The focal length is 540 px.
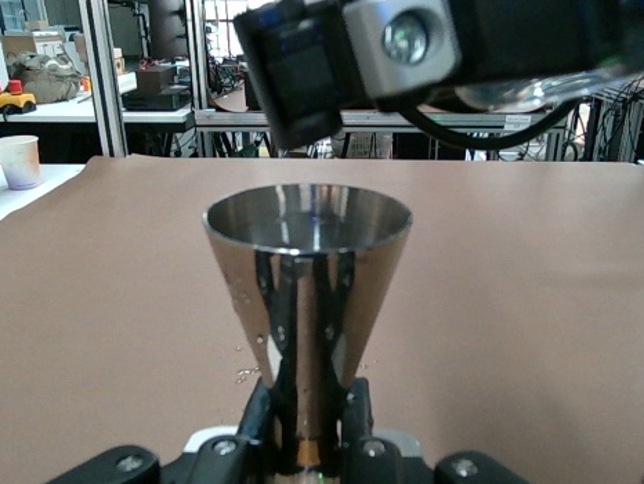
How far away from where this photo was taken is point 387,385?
452mm

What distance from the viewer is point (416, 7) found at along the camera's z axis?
13.4 cm

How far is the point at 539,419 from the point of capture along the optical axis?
41.0cm

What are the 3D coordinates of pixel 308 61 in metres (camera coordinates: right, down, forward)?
(-0.004, -0.052, 0.152)

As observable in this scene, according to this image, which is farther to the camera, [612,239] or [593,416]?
[612,239]

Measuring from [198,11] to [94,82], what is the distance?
26.08 inches

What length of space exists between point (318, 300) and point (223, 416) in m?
0.348

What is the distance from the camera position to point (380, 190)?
94.4 centimetres

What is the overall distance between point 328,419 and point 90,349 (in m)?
0.442

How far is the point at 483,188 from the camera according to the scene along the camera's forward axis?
947 mm

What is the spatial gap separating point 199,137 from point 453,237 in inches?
46.09

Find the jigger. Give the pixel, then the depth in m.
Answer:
(306, 280), 0.103 m

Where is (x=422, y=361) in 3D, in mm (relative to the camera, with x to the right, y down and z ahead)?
(90, 107, 482)

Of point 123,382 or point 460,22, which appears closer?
point 460,22

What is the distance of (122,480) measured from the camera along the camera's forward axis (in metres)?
0.109

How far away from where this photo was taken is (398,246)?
0.112 metres

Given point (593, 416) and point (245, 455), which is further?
point (593, 416)

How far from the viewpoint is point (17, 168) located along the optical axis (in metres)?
0.989
